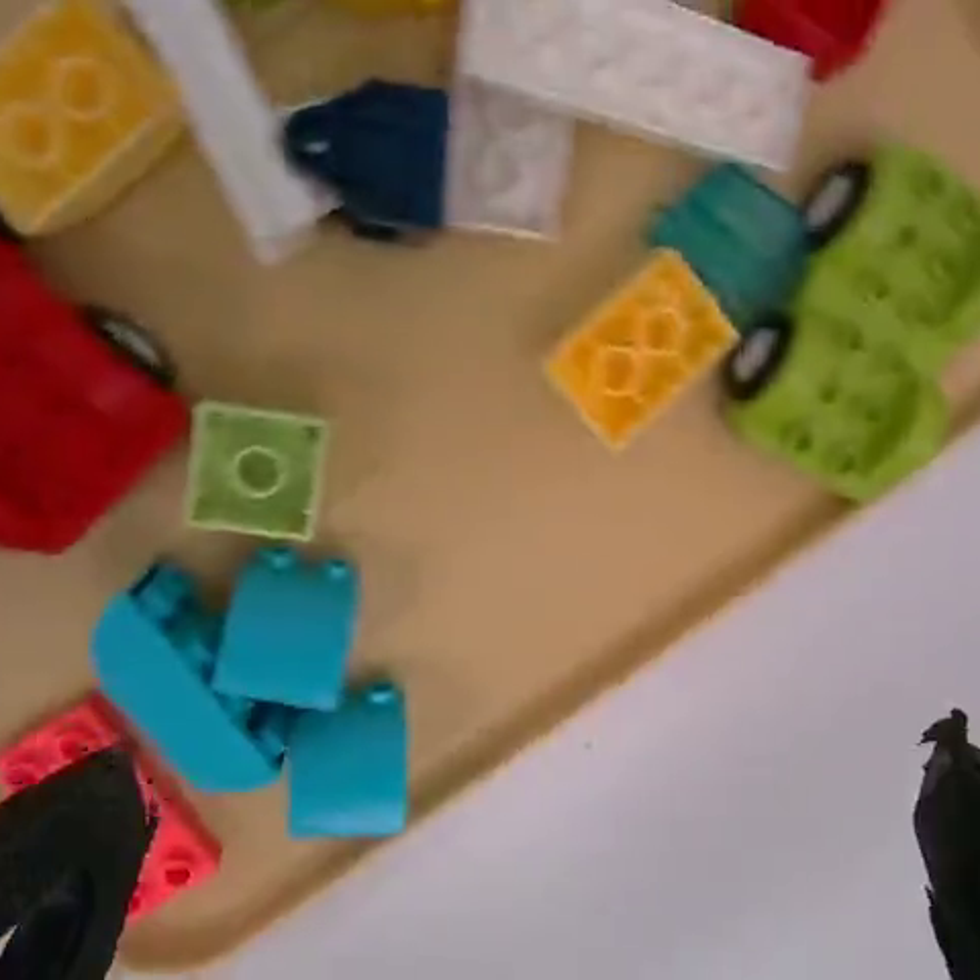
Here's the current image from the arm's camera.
After a horizontal flip of this photo, the teal block near (727, 243) would be on which side of the gripper: right or left? left
If the image is split into two equal columns numbered 0 and 1 from the left, which holds the teal block near (727, 243), column 1 or column 0? column 1
